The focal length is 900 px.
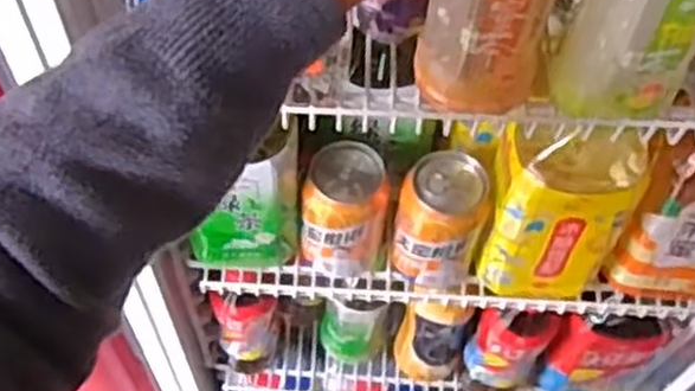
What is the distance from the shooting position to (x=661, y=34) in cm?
43.9

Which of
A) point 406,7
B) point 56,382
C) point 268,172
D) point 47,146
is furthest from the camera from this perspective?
point 268,172

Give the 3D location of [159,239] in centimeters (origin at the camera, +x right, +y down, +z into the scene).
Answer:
(-6.7, 1.6, 31.5)

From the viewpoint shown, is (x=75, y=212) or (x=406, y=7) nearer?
(x=75, y=212)

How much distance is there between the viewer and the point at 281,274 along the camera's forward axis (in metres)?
0.733

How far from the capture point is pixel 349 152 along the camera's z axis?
0.662 m

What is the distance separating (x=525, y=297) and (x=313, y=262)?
16.7cm

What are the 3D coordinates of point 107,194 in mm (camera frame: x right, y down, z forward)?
(-78, 0, 284)

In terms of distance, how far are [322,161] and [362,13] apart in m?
0.156

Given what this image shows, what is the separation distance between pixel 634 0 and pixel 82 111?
0.263 metres

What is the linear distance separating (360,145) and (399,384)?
1.239 ft

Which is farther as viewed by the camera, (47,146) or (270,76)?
(270,76)

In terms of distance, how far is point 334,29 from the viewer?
1.031ft

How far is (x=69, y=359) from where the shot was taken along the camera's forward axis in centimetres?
30.0

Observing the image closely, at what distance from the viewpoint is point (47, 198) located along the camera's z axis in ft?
0.913

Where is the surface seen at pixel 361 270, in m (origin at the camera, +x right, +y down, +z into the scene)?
(0.010, 0.061, 0.730)

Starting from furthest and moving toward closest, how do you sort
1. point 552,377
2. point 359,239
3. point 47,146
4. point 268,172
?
point 552,377, point 359,239, point 268,172, point 47,146

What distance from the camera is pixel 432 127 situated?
701 millimetres

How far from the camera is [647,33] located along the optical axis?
1.433 feet

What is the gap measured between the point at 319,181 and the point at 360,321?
268mm

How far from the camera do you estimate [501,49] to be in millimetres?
460

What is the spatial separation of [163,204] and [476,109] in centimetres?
23.9

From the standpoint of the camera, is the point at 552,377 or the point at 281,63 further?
the point at 552,377
